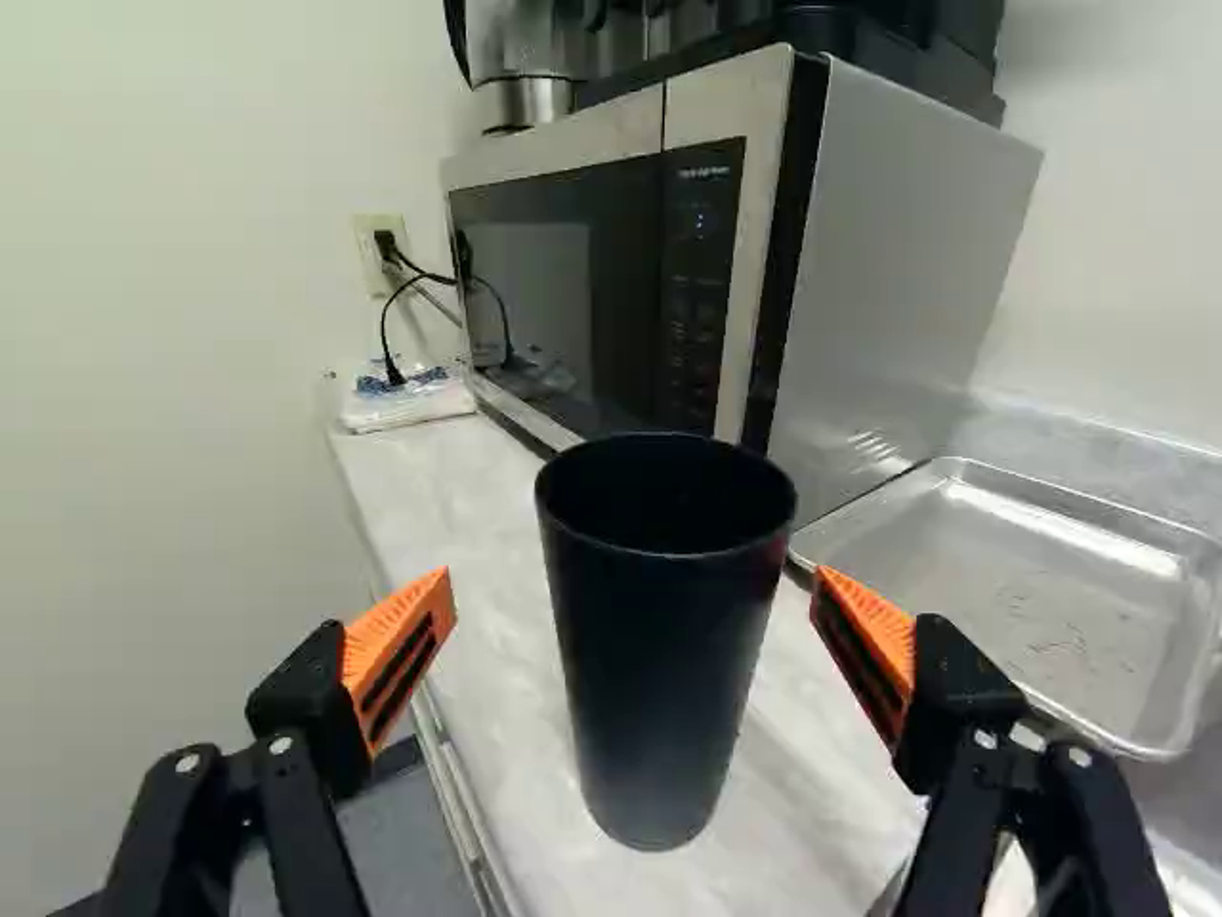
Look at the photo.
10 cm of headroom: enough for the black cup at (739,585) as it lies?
no
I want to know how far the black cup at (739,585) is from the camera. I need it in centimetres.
approximately 12.9 cm
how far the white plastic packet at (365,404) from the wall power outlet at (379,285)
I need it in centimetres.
approximately 20.4 cm
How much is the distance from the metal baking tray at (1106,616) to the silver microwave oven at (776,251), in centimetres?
approximately 36.5 cm
